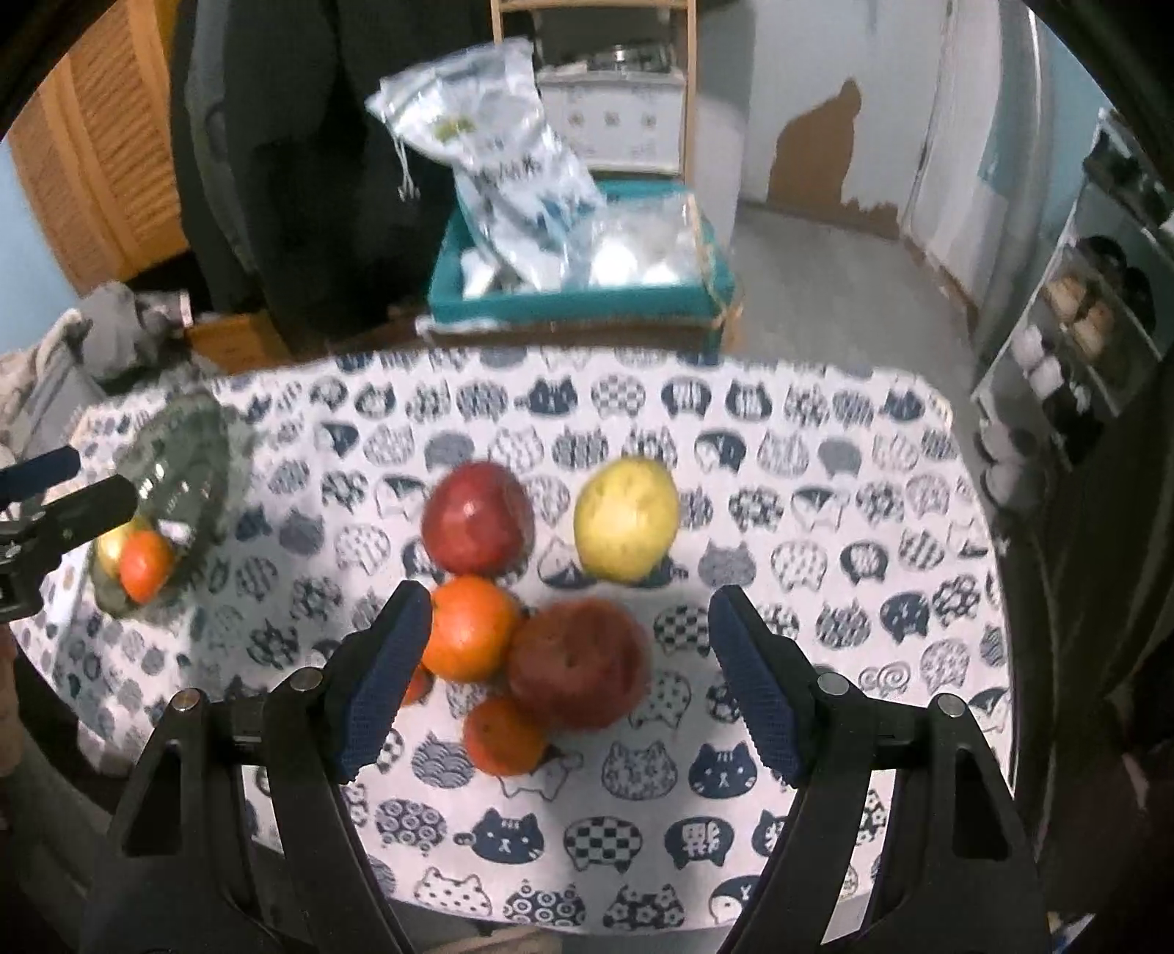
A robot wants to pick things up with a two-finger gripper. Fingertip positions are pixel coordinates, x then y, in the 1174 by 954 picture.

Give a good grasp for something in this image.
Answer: [[558, 514], [693, 532]]

